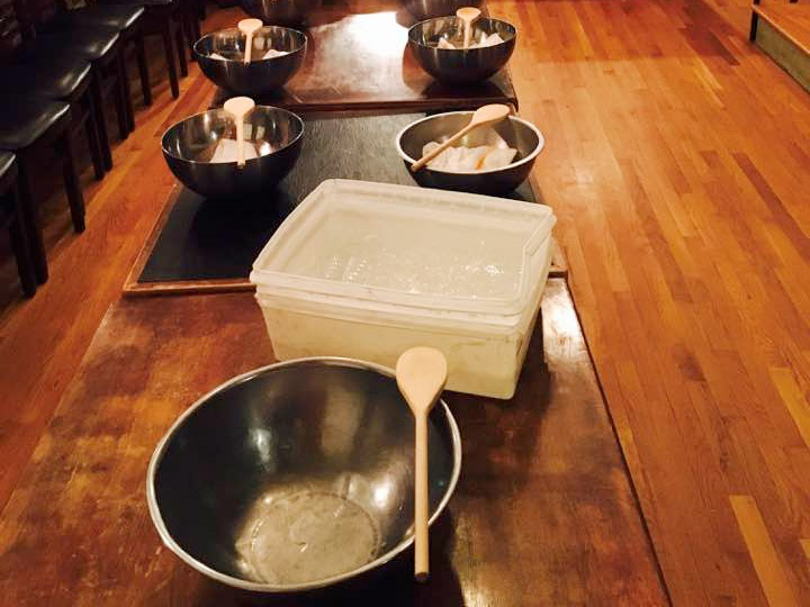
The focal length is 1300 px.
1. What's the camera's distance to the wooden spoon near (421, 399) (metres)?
1.55 meters
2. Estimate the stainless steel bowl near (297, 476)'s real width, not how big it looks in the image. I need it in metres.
0.39 meters
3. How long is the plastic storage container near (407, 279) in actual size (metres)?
0.40 meters
